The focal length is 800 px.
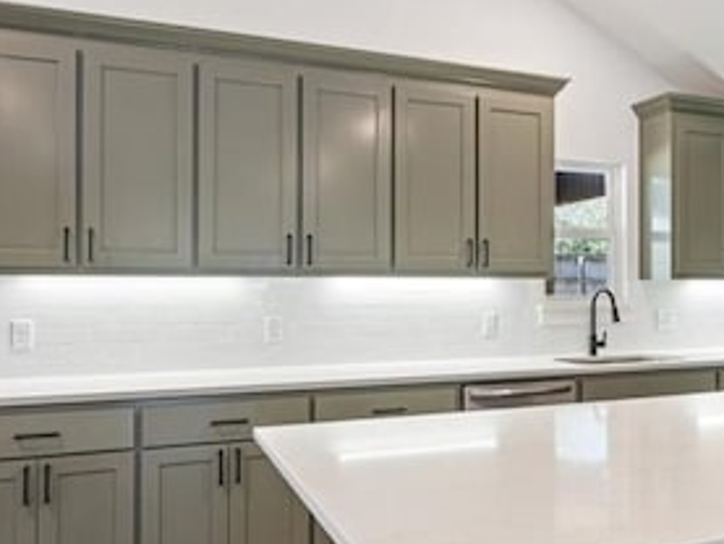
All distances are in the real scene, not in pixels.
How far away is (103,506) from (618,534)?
2542 millimetres

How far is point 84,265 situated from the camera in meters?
3.58

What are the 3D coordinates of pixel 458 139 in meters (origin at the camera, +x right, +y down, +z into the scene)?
(0.51, -0.67, 4.06)

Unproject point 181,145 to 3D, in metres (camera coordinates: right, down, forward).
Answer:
(-0.74, -0.54, 3.68)

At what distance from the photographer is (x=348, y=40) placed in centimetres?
430

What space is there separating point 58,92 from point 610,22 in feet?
9.80

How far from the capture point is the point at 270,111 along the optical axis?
379 centimetres

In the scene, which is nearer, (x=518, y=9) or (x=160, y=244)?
(x=160, y=244)

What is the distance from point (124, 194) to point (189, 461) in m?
1.15

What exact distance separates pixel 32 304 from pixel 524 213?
2.33 meters

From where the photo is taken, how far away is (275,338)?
4087mm

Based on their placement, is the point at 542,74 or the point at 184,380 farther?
the point at 542,74

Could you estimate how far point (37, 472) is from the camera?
3.26m

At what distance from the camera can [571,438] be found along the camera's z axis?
2.07 meters

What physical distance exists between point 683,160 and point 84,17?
314 centimetres

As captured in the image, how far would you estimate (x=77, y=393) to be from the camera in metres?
3.33

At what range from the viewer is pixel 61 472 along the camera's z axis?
3.28m

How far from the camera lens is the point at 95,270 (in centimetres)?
359

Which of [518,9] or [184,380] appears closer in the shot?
[184,380]

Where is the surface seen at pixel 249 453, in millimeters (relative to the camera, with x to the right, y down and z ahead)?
(-445, 763, 3477)

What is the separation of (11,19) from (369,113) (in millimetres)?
1479
